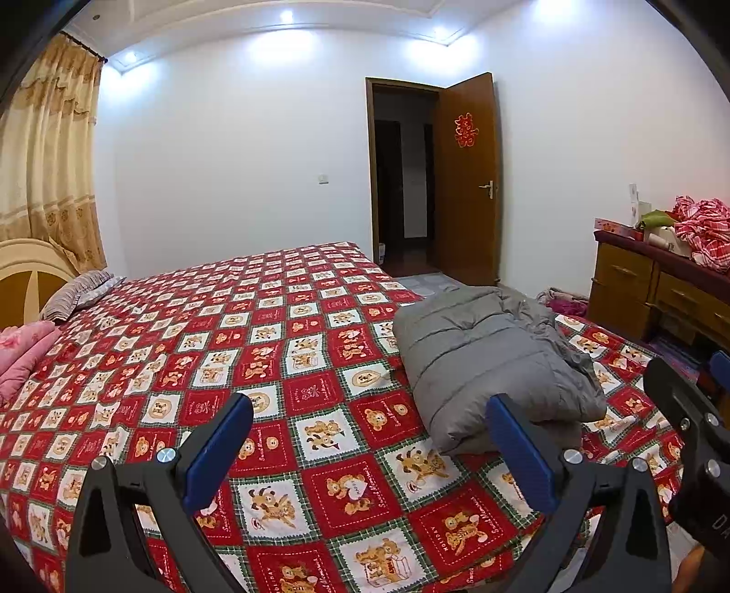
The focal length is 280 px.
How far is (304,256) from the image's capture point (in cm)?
136.6

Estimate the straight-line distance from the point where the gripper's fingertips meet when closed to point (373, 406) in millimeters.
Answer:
298

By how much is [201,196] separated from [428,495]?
2.628 metres

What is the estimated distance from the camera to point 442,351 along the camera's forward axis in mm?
353

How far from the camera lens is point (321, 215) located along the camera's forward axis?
95.42 inches

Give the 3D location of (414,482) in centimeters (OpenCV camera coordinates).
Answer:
(5.5, 20.3, 29.4)

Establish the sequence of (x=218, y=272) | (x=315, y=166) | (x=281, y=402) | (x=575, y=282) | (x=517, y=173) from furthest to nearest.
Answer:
1. (x=315, y=166)
2. (x=517, y=173)
3. (x=575, y=282)
4. (x=218, y=272)
5. (x=281, y=402)

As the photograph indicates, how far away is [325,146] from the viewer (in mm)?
2181

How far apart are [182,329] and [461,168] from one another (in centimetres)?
258.7

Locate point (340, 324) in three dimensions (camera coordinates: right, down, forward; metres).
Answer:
(-0.065, 0.024, 0.662)

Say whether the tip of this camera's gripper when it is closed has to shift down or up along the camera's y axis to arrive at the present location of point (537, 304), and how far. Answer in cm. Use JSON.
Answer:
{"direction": "up", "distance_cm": 5.3}

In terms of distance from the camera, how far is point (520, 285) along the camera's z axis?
6.814 ft

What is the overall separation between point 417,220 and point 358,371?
432.5 cm

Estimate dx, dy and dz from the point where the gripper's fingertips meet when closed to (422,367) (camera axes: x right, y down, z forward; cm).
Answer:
(7.0, 3.4, 22.4)

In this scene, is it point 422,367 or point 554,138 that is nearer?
point 422,367

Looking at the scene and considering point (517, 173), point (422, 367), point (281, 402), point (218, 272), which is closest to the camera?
point (422, 367)

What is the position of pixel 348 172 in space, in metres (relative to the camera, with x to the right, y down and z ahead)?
(-0.183, -1.304, 2.342)

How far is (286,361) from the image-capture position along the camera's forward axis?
1.739ft

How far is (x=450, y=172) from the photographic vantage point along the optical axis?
2481 millimetres

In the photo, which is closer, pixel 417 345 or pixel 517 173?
pixel 417 345

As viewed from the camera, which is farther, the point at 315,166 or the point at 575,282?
the point at 315,166

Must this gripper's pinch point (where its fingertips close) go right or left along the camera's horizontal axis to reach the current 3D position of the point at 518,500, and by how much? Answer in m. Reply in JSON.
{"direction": "right", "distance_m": 0.166}

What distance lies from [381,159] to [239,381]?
4.109 meters

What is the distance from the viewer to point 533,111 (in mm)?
1388

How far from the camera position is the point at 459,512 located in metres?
0.250

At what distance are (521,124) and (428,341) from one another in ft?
7.172

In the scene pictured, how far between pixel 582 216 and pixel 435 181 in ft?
5.881
